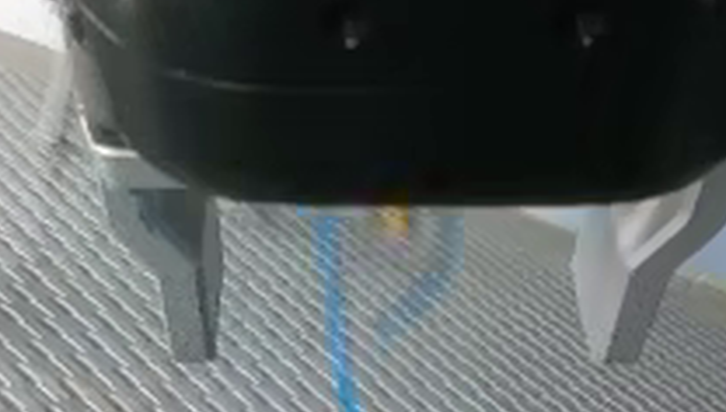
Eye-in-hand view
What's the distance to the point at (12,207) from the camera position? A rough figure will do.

57 centimeters.

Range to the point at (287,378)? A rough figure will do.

52 centimeters.

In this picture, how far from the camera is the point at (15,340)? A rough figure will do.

46 centimeters.

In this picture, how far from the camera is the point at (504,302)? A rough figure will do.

68 centimeters.

